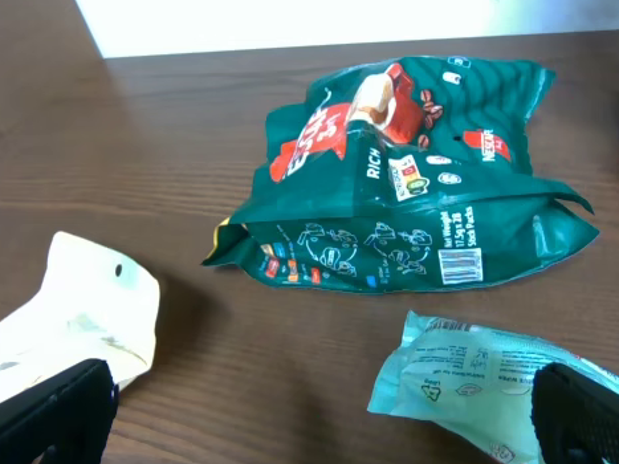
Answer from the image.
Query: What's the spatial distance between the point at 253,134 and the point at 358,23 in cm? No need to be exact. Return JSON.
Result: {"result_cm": 25}
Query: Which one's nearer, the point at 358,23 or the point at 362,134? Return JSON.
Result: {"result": "point at 362,134"}
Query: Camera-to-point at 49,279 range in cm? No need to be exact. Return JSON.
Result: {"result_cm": 30}
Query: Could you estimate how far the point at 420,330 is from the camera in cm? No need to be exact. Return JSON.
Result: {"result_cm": 24}
